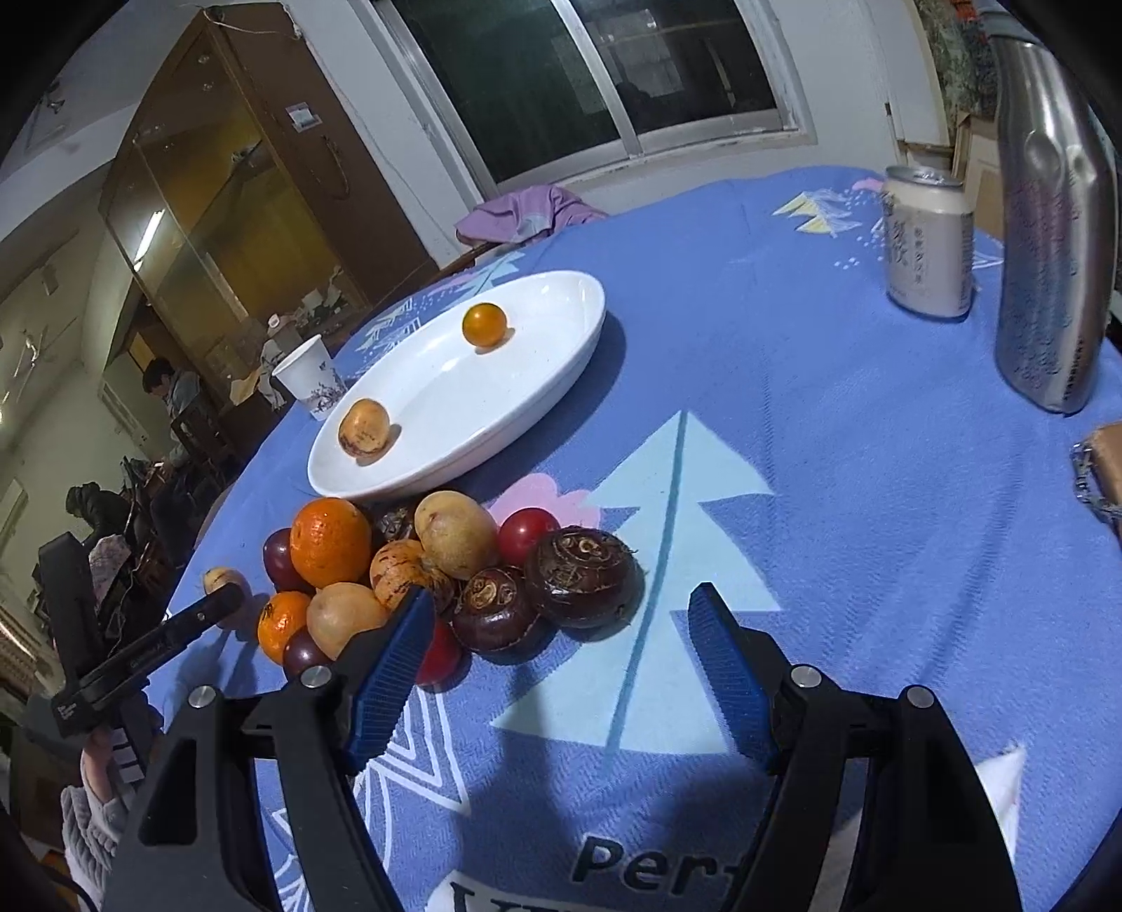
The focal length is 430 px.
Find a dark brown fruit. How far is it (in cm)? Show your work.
Location: (582, 574)
Edges: (525, 577), (637, 577)
Span in the image = 637 - 525 = 112 px
Actual span ≈ 4.0 cm
Depth = focal length · actual span / span in the image = 430 · 4.0 / 112 = 15.4 cm
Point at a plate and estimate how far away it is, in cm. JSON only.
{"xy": [457, 403], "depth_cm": 31.1}
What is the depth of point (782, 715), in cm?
6.5
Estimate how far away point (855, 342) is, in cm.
19.9
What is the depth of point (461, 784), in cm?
12.9
